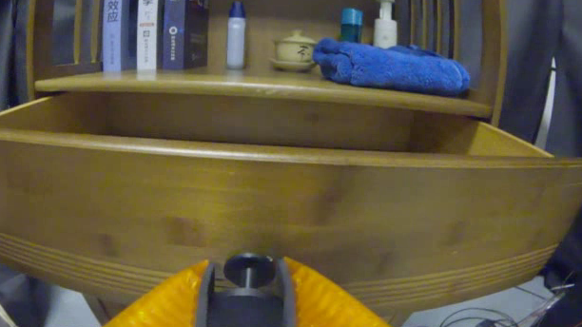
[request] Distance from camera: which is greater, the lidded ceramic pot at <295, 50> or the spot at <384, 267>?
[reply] The lidded ceramic pot at <295, 50>.
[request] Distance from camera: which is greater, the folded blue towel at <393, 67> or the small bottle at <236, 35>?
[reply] The small bottle.
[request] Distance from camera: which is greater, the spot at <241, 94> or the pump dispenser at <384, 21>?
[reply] The pump dispenser at <384, 21>.
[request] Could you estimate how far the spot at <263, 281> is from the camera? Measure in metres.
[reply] Approximately 0.142 metres.
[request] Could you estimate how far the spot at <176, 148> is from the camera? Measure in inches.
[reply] Approximately 5.4 inches.
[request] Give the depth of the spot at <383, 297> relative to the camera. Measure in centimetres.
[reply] Approximately 17.5 centimetres.
